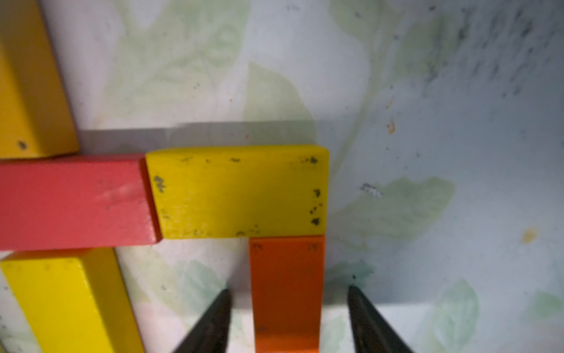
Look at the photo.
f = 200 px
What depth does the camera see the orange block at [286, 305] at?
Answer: 8.0 centimeters.
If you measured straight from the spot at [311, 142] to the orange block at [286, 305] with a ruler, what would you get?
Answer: 6.2 centimeters.
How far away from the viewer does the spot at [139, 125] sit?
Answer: 7.4 centimeters.
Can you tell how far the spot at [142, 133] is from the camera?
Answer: 7.5 centimeters.
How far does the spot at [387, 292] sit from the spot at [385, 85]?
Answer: 8.9 centimeters.
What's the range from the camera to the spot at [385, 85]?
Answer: 7.3 centimeters.
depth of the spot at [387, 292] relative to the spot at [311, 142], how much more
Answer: 2.0 centimeters.
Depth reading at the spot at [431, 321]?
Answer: 10.3 centimeters.
